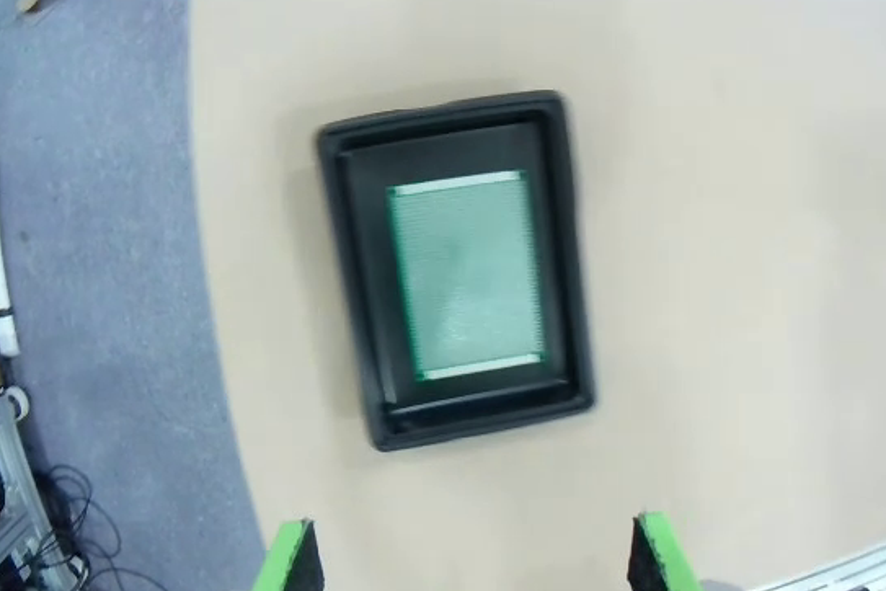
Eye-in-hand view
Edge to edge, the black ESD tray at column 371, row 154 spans 13 centimetres.
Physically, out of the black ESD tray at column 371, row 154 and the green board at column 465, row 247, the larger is the black ESD tray.
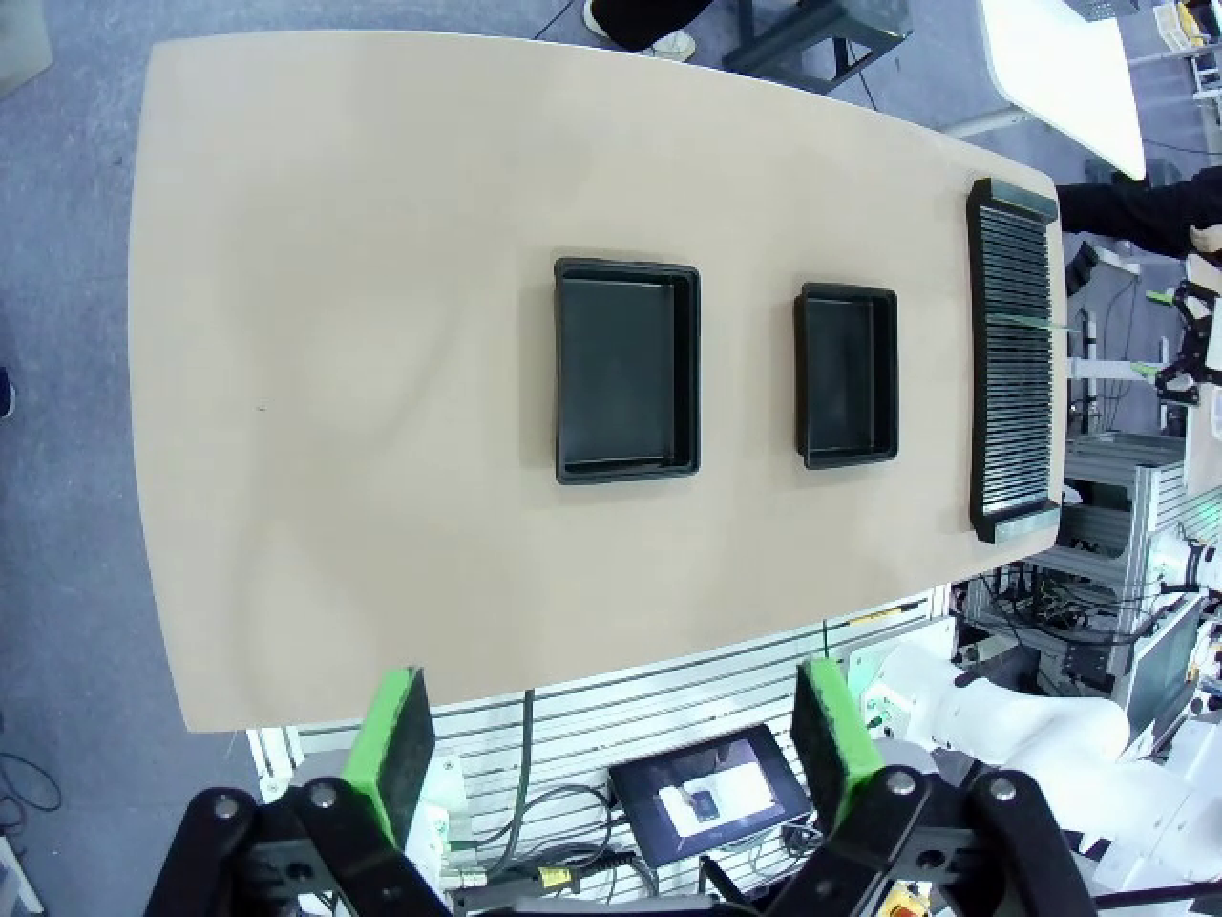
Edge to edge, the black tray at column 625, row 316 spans 13 centimetres.
